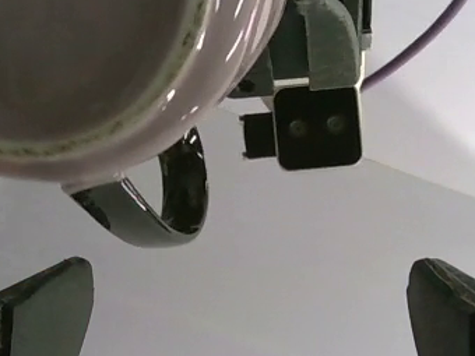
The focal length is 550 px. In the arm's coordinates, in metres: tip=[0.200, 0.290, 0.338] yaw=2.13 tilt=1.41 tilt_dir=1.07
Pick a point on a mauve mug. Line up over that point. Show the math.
Mauve mug: pixel (45, 21)
Going straight down, the gripper lands at: (173, 243)
Offset right in the picture ≈ 0.050 m, ignoring height (the point only appears left of the landing spot because of the viewpoint)
Offset up in the picture ≈ 0.038 m
Picture right, in the arm's axes = (cos(yaw), sin(yaw)) = (cos(2.13), sin(2.13)) = (-0.531, 0.848)
Picture up, in the arm's axes = (-sin(yaw), cos(yaw)) = (-0.848, -0.531)
Move = offset right · picture right + offset up · picture up = 0.050 · (-0.531, 0.848) + 0.038 · (-0.848, -0.531) = (-0.059, 0.022) m
New position = tip + move = (0.200, 0.290) + (-0.059, 0.022) = (0.141, 0.312) m
Length of the move = √((-0.059)² + 0.022²) = 0.063 m
Lined up before moving (within 0.02 m)? 0.063 ≥ 0.02, so no
